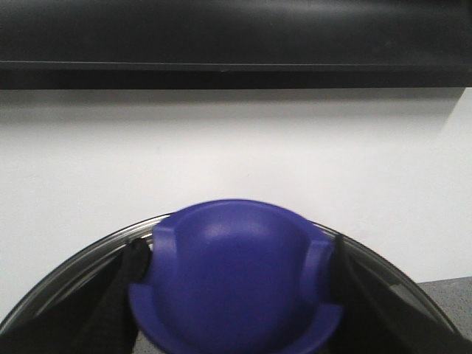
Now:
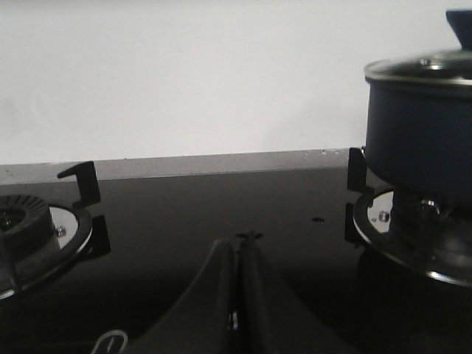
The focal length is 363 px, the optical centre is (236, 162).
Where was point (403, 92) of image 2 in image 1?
out of view
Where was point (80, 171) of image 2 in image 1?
out of view
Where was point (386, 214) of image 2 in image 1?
out of view
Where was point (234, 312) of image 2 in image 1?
on the gripper
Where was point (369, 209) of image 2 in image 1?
out of view
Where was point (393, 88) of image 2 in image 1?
out of view
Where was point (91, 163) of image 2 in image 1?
out of view
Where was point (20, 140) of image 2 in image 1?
out of view
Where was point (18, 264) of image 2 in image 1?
out of view
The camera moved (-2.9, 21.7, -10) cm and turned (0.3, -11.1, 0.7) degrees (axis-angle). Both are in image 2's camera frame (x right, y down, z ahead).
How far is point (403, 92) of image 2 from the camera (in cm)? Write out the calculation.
Same point in image 1: out of view, so can't triangulate
Depth by eye ≈ 26.1 cm
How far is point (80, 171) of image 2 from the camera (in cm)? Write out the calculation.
Same point in image 1: out of view, so can't triangulate
Depth by eye ≈ 38.6 cm
